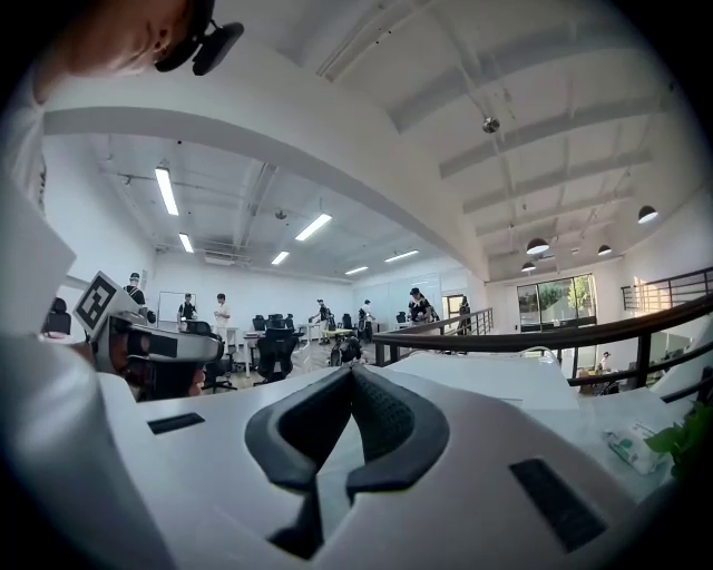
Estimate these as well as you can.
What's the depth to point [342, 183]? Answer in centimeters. 119.8 centimeters
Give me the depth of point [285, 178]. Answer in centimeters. 274.8 centimeters
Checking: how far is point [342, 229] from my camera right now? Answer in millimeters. 4793 millimeters
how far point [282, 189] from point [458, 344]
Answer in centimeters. 372.7 centimeters
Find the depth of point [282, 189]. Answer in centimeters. 302.5 centimeters
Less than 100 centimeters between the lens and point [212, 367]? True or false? False
